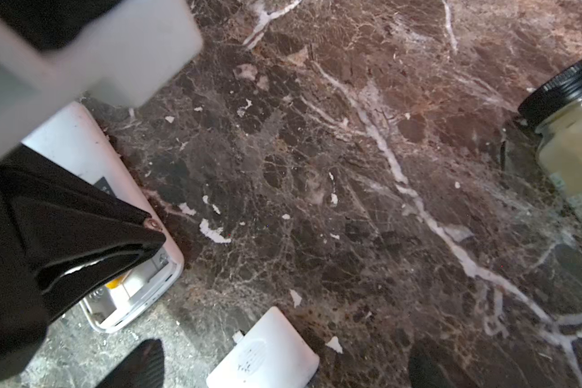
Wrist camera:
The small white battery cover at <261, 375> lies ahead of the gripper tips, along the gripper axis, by 3.1 centimetres.
